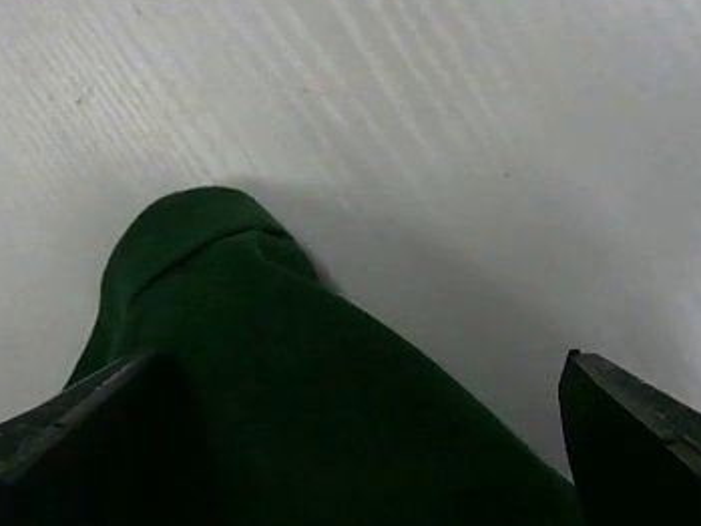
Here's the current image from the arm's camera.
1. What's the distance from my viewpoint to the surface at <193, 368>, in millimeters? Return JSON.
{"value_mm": 152}
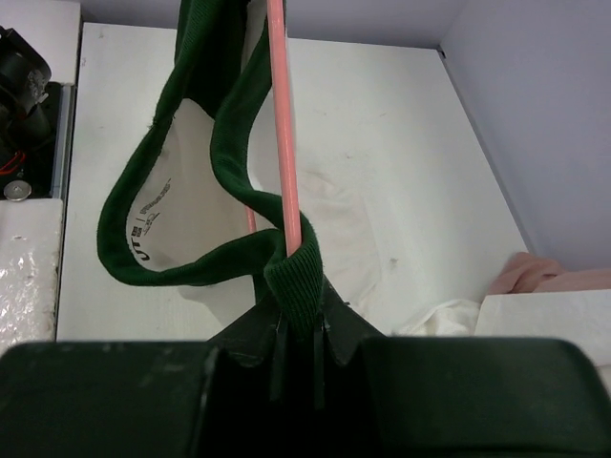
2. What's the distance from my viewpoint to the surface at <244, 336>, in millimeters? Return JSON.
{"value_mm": 83}
